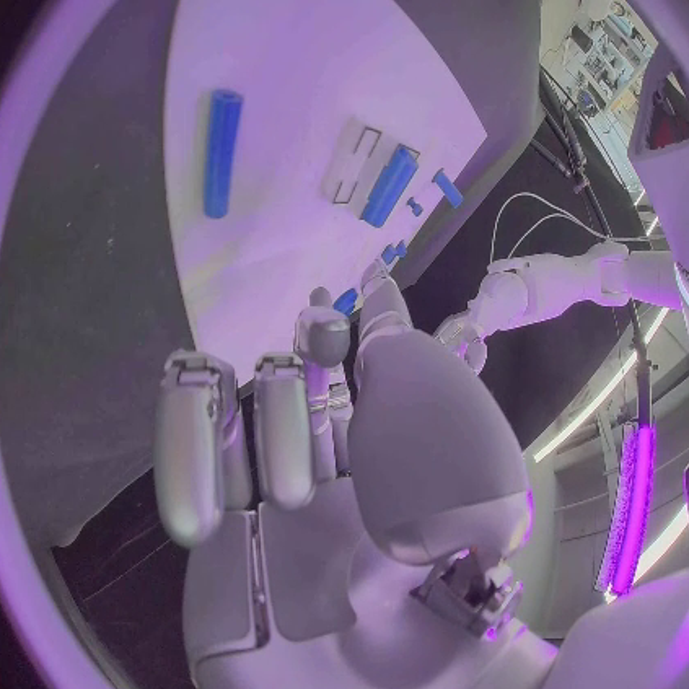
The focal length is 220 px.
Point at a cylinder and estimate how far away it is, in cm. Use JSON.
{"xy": [391, 183], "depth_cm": 16.5}
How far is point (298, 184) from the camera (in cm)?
13.4
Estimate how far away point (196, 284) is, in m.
0.12
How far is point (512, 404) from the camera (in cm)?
99.2
